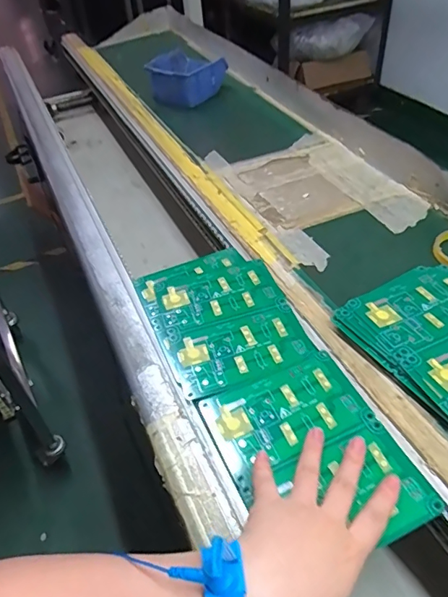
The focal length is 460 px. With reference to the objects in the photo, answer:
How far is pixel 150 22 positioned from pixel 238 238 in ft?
3.07

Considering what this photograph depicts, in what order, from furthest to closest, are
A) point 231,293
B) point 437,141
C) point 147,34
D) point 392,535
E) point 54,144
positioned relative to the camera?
point 437,141
point 147,34
point 54,144
point 231,293
point 392,535

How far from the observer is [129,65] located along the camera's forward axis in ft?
4.17

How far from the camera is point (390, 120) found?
2.45 metres

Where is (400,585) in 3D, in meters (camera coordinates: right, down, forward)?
(0.157, 0.255, 0.412)

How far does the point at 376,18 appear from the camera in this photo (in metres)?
2.07

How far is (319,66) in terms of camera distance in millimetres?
2129

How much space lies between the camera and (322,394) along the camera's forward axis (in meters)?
0.42

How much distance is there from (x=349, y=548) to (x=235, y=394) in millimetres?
160

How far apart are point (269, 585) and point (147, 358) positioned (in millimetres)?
252

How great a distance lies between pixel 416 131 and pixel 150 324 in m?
2.26

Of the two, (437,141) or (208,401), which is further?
(437,141)

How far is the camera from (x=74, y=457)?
1424mm

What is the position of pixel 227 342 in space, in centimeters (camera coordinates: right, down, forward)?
(0.3, 4.5, 47.6)

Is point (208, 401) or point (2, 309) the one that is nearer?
point (208, 401)

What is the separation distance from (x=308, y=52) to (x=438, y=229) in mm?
1800

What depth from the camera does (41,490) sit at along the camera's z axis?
1.29m

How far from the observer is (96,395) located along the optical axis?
1.55m

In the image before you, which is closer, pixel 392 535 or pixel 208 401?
pixel 392 535

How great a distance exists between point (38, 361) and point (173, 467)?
1.31 metres

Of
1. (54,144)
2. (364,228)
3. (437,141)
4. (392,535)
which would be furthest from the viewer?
(437,141)

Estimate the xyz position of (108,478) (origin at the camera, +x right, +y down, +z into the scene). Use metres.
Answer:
(-0.352, 0.547, 1.407)

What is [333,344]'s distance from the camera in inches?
18.42
